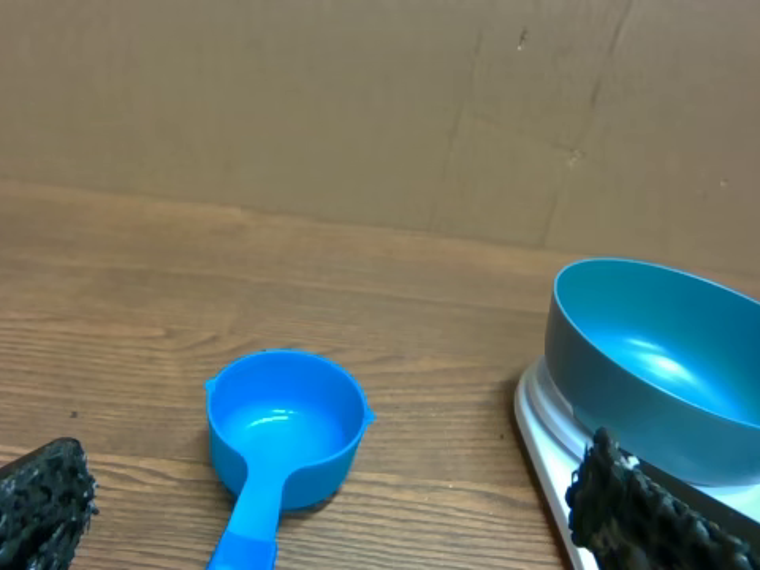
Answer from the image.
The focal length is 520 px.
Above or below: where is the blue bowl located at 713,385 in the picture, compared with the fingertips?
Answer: In the picture, the blue bowl located at 713,385 is above the fingertips.
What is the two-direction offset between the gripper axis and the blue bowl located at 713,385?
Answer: Aligning the claw with the blue bowl located at 713,385 in the gripper frame takes 25.6 centimetres right and 14.5 centimetres down.
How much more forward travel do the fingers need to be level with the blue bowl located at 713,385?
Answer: Approximately 21.6 centimetres.
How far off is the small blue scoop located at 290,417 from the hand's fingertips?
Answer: The fingertips are 23.0 centimetres from the small blue scoop located at 290,417.
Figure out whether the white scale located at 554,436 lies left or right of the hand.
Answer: Confirmed: right.
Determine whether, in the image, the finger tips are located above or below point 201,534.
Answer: In the image, the finger tips are above point 201,534.
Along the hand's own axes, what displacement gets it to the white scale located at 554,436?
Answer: The fingertips will meet the white scale located at 554,436 after a gripper-frame move of 13.1 centimetres right, 15.1 centimetres down and 17.3 centimetres forward.
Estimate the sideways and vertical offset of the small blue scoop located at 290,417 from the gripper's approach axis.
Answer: The in-plane displacement from the gripper axis to the small blue scoop located at 290,417 amounts to 3.3 centimetres left and 14.1 centimetres down.
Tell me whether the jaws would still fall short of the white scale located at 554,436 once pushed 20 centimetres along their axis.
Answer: No.
